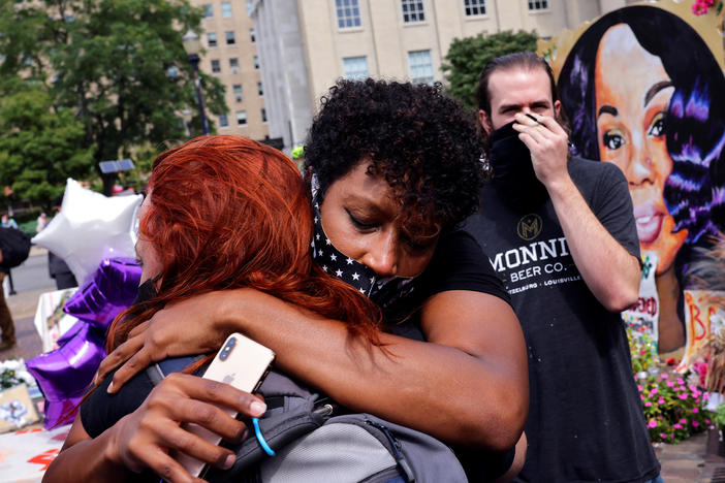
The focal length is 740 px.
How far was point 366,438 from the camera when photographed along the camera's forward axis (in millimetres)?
1212

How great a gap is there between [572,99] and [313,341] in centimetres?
670

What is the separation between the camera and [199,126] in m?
40.2

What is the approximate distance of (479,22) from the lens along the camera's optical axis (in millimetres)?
44406

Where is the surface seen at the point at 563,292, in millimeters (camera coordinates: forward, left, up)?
(2463, -669, -170)

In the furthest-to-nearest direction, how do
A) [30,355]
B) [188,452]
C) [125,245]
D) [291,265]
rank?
[30,355]
[125,245]
[291,265]
[188,452]

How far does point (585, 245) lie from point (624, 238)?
0.24 meters

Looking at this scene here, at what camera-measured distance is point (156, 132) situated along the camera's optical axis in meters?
39.6

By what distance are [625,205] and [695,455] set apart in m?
3.40

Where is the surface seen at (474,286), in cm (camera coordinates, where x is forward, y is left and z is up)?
(149, -23, -9)

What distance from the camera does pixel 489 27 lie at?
44406mm

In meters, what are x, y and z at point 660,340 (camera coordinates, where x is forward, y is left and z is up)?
(6.84, -2.76, -0.91)

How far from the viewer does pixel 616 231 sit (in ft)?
8.10

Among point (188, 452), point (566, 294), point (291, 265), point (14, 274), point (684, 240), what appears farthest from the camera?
point (14, 274)

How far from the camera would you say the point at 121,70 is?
3819 cm

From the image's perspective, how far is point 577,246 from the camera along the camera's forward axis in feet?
7.59

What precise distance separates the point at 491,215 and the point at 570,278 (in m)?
0.35

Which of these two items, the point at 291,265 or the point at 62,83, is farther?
the point at 62,83

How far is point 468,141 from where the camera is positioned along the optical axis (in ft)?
4.73

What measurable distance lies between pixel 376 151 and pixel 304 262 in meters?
0.25

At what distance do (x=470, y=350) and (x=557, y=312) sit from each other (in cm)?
117

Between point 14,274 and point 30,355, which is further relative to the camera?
point 14,274

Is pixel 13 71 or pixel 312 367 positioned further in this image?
pixel 13 71
